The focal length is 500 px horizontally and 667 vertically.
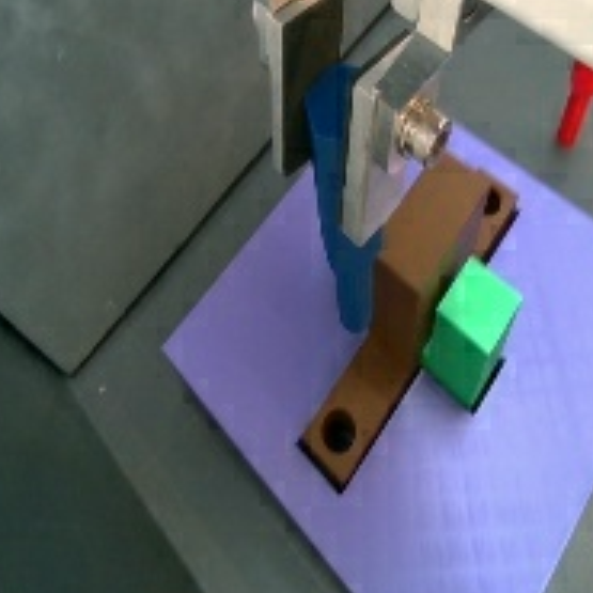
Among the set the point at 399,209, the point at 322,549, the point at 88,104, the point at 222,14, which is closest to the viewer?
the point at 399,209

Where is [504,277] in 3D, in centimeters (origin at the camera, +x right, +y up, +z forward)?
(13.0, 0.9, 31.0)

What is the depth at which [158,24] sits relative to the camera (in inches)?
15.26

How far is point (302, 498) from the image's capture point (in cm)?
27.7

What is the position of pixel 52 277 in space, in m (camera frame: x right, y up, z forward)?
(-0.179, 0.011, 0.369)

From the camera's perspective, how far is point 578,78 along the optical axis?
0.363m

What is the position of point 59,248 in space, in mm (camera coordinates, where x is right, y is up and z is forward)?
(-175, 27, 369)

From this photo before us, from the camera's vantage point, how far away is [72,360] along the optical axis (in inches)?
14.94

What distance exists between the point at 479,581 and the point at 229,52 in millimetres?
342

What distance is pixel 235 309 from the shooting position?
0.327 metres

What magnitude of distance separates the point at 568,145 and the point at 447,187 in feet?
0.747

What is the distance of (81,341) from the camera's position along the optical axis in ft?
1.254

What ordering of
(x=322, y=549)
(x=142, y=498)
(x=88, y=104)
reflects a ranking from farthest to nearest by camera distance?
(x=88, y=104) → (x=142, y=498) → (x=322, y=549)

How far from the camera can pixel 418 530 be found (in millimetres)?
263

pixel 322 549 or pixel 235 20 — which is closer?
pixel 322 549

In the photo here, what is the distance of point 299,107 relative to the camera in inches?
5.83

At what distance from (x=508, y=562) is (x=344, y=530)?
0.083 m

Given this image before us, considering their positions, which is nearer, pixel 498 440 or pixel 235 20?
pixel 498 440

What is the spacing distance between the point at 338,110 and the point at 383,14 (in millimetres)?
396

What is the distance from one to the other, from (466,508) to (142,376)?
237 mm

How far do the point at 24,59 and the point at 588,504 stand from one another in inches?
17.05

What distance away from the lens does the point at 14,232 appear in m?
0.355
